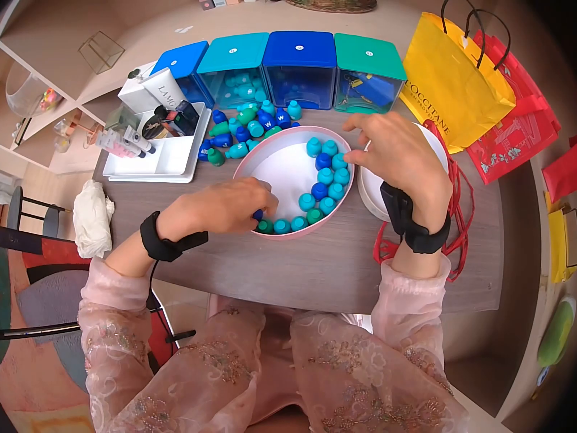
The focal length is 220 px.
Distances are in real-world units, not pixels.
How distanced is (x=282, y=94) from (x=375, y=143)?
294 mm

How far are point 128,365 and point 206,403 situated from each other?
0.315 feet

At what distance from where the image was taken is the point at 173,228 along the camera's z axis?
0.698 feet

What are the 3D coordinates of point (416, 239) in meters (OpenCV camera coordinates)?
(0.123, 0.020, 0.186)

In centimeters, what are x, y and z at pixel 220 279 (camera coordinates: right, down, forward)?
(-11.5, 10.8, 35.4)

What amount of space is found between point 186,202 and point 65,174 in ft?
6.47

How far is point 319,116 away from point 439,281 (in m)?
0.35

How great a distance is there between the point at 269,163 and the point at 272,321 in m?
0.33

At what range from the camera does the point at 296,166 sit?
14.88 inches

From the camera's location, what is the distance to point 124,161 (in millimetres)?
416

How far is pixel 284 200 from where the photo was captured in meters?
0.37

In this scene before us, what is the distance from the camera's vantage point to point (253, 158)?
0.35m

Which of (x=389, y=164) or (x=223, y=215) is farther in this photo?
(x=223, y=215)

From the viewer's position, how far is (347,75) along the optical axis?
1.185ft

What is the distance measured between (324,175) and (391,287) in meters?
0.19

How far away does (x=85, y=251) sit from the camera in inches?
12.77

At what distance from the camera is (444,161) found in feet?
1.09

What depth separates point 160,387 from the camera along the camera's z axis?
0.14 meters

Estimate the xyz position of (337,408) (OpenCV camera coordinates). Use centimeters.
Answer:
(6.1, 20.5, 16.8)
